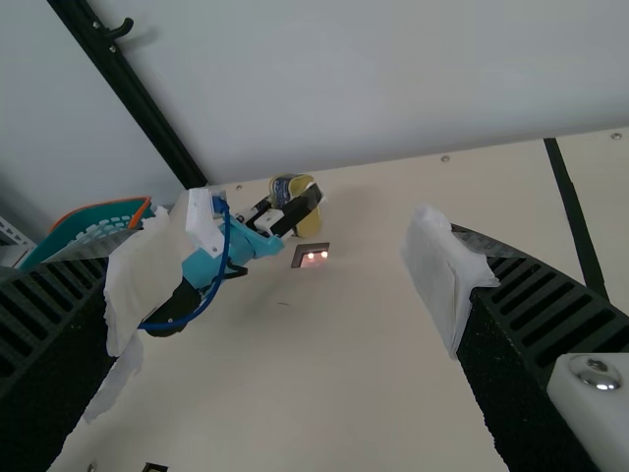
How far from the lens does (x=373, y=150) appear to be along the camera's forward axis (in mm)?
787

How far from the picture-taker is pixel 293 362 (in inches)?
20.80

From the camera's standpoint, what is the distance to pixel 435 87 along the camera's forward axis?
0.67 metres

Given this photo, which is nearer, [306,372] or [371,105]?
[306,372]

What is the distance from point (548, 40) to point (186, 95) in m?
0.65

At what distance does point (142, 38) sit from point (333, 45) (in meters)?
0.36

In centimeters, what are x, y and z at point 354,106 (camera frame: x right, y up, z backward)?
(7.4, 24.3, -72.8)

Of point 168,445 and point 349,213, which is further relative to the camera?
point 349,213

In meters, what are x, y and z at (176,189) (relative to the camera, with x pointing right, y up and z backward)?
(-0.352, 0.117, -0.977)

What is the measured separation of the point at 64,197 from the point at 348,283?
0.94 meters

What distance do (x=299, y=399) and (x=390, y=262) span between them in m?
0.23

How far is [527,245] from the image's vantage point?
52.3 cm

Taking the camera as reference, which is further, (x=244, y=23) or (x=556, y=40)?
(x=244, y=23)

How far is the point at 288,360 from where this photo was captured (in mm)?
532

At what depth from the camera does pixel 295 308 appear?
0.59m

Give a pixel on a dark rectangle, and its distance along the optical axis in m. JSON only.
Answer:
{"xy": [302, 252], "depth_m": 0.661}

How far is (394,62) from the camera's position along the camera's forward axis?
655mm

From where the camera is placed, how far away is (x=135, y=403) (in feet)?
1.87
